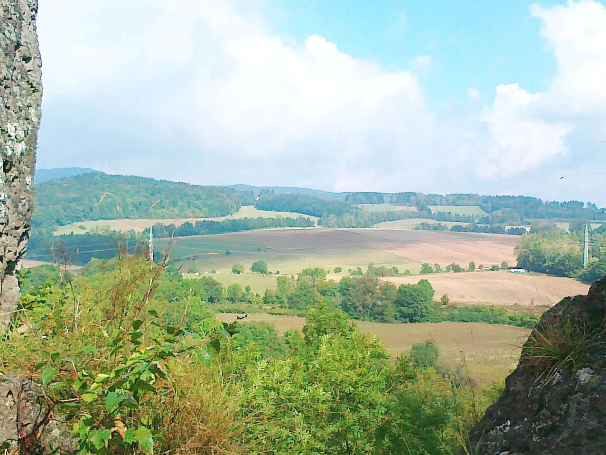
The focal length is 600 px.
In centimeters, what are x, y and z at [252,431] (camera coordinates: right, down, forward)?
(-40, 163, 474)

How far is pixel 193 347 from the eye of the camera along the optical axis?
3.75 m

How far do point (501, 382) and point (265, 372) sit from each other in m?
2.95

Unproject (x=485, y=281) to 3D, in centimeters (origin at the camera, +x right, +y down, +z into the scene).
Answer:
(538, 159, 1754)

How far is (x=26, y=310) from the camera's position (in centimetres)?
587

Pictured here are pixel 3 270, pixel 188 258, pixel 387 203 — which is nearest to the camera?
pixel 3 270

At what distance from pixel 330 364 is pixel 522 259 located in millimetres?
11921

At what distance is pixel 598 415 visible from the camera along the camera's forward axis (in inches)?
93.5

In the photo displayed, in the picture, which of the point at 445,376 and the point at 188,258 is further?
the point at 188,258

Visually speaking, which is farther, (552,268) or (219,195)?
(219,195)

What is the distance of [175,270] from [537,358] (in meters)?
7.02

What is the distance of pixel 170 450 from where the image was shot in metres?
4.02

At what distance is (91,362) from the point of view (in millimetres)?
4172

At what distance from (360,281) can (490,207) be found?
23383 mm

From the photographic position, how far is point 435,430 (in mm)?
6156

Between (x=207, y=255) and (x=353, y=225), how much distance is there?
1268 inches

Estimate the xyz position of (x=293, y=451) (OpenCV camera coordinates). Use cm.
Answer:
(-8, 198, 523)

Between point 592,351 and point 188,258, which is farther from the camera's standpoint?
point 188,258

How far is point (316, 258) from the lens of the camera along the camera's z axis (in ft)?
107

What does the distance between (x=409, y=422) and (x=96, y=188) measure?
1782 centimetres

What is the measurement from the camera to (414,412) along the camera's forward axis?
21.8ft

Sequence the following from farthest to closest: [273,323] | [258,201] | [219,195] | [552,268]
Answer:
[258,201]
[219,195]
[273,323]
[552,268]

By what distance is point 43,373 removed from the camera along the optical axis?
334 centimetres
